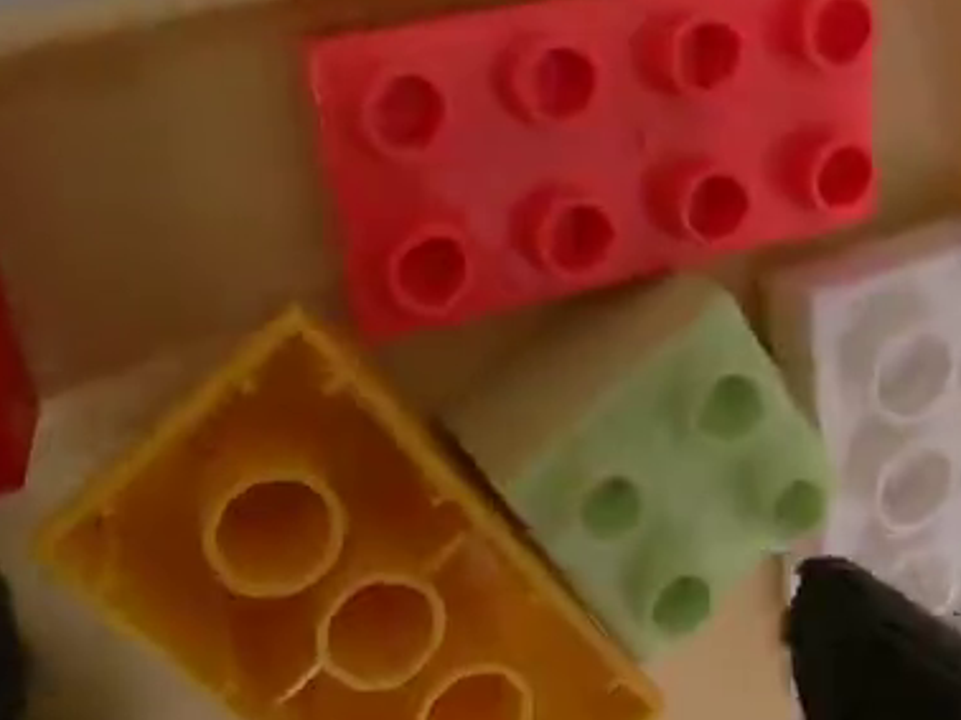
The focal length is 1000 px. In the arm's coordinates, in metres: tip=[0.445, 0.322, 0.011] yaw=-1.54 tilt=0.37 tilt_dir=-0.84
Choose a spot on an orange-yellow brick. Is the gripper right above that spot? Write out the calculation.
Orange-yellow brick: at (357, 596)
Where the gripper would land: (398, 595)
Gap right in the image ~ -0.003 m
Gap up in the image ~ -0.001 m
Image right, in the arm's axes = (cos(yaw), sin(yaw)) = (cos(-1.54), sin(-1.54)) = (0.031, -1.000)
Image up, in the arm's axes = (-sin(yaw), cos(yaw)) = (1.000, 0.031)
Move = gap right * image right + gap up * image up = -0.003 * (0.031, -1.000) + (-0.001) * (1.000, 0.031) = (-0.001, 0.003) m
Goal = tip + move = (0.445, 0.322) + (-0.001, 0.003) = (0.444, 0.325) m
Length of the move = sqrt((-0.001)**2 + 0.003**2) = 0.003 m
Lined up (within 0.02 m)? 0.003 < 0.02, so yes
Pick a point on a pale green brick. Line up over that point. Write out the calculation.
Pale green brick: at (692, 466)
Where the gripper would land: (398, 595)
Gap right in the image ~ 0.035 m
Gap up in the image ~ 0.008 m
Image right, in the arm's axes = (cos(yaw), sin(yaw)) = (cos(-1.54), sin(-1.54)) = (0.031, -1.000)
Image up, in the arm's axes = (-sin(yaw), cos(yaw)) = (1.000, 0.031)
Move = gap right * image right + gap up * image up = 0.035 * (0.031, -1.000) + 0.008 * (1.000, 0.031) = (0.009, -0.035) m
Goal = tip + move = (0.445, 0.322) + (0.009, -0.035) = (0.454, 0.287) m
Length of the move = sqrt(0.009**2 + (-0.035)**2) = 0.036 m
Already lined up (within 0.02 m)? 0.036 >= 0.02, so no
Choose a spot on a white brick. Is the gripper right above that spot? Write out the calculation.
White brick: at (911, 405)
Where the gripper would land: (398, 595)
Gap right in the image ~ 0.070 m
Gap up in the image ~ 0.009 m
Image right, in the arm's axes = (cos(yaw), sin(yaw)) = (cos(-1.54), sin(-1.54)) = (0.031, -1.000)
Image up, in the arm's axes = (-sin(yaw), cos(yaw)) = (1.000, 0.031)
Move = gap right * image right + gap up * image up = 0.070 * (0.031, -1.000) + 0.009 * (1.000, 0.031) = (0.011, -0.070) m
Goal = tip + move = (0.445, 0.322) + (0.011, -0.070) = (0.456, 0.252) m
Length of the move = sqrt(0.011**2 + (-0.070)**2) = 0.071 m
Lined up (within 0.02 m)? 0.071 >= 0.02, so no
